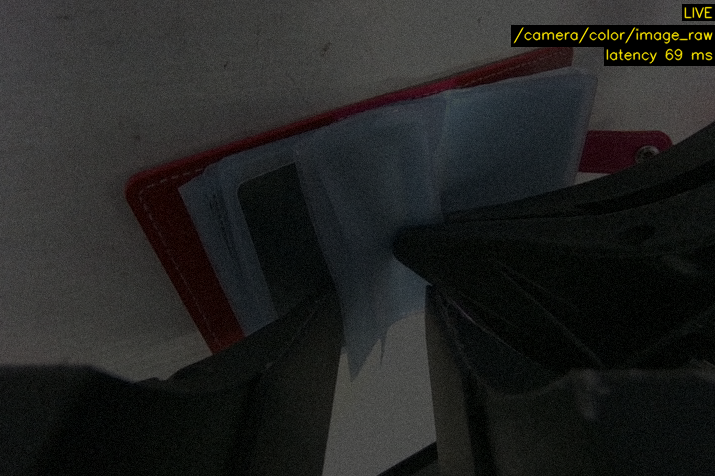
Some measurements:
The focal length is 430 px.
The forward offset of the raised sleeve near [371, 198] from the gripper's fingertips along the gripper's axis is 2cm.
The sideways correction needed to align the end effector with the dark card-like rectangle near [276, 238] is 3cm to the left.
